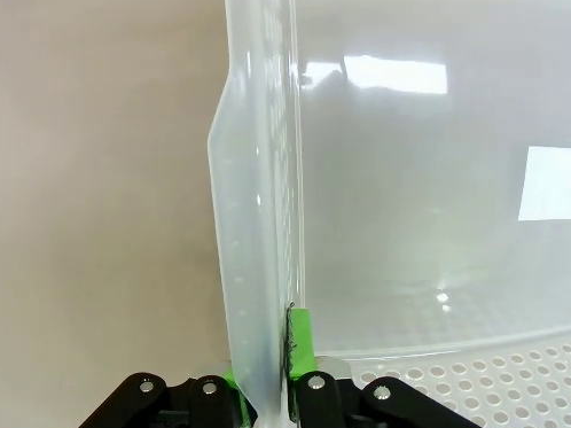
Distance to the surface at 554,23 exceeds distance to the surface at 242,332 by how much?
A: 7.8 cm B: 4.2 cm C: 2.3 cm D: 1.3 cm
B

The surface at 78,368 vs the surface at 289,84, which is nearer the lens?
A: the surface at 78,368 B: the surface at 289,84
B

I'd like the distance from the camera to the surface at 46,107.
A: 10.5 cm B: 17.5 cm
B

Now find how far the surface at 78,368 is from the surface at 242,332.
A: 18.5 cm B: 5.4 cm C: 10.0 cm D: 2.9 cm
A

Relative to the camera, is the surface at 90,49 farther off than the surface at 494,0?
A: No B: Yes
B

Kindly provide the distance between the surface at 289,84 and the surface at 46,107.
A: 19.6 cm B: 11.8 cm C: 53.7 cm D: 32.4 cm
B

